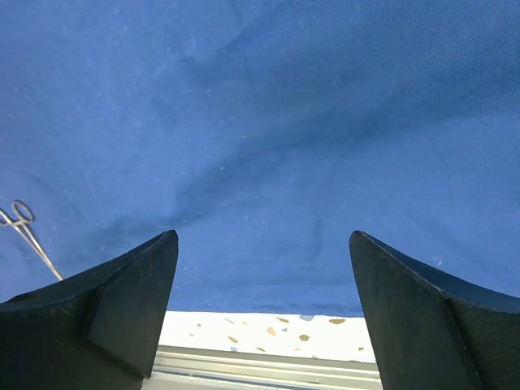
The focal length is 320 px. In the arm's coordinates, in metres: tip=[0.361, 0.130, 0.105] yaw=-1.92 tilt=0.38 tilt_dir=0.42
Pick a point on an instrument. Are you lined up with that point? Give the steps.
Instrument: at (22, 211)
Spot straight below the gripper: (296, 160)
Error right in the image ≈ -0.303 m
Error up in the image ≈ -0.110 m
Image right, in the arm's axes = (cos(yaw), sin(yaw)) = (cos(-1.92), sin(-1.92)) = (-0.342, -0.940)
Image up, in the arm's axes = (-sin(yaw), cos(yaw)) = (0.940, -0.342)
Move = error right · image right + error up · image up = -0.303 · (-0.342, -0.940) + (-0.110) · (0.940, -0.342) = (0.000, 0.322) m
Goal = tip + move = (0.361, 0.130) + (0.000, 0.322) = (0.361, 0.452) m
Distance to move = √(0.000² + 0.322²) = 0.322 m
Lined up (within 0.02 m)? 0.322 ≥ 0.02, so no
